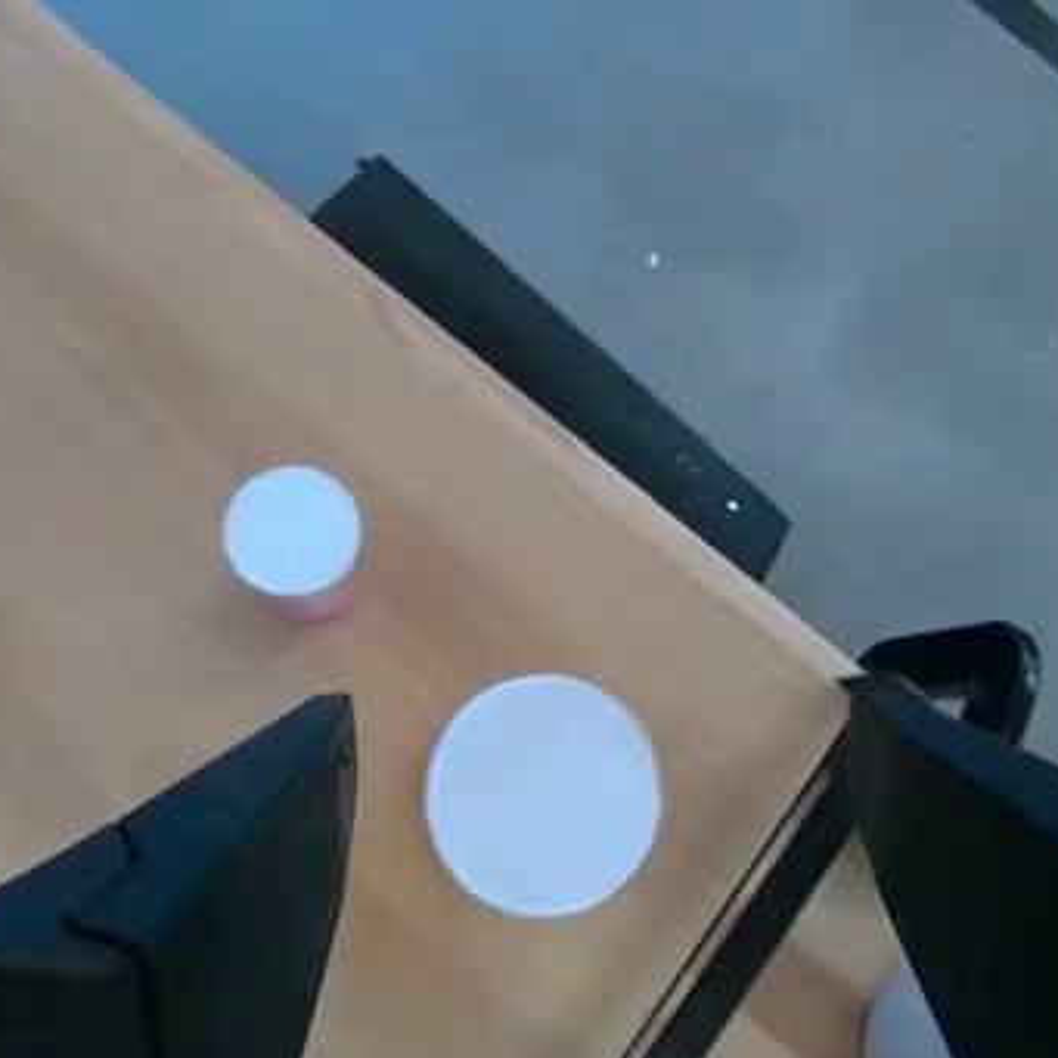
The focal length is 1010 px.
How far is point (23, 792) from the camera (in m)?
0.241
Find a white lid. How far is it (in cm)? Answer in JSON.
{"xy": [541, 774], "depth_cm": 19.2}
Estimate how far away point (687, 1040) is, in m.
0.253
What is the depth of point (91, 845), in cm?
7.1
